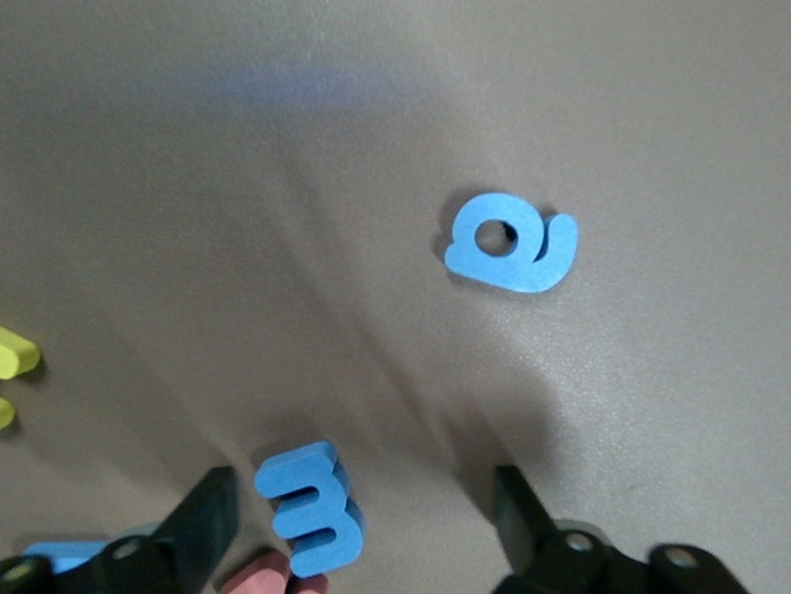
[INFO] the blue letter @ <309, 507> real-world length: 0.038 m
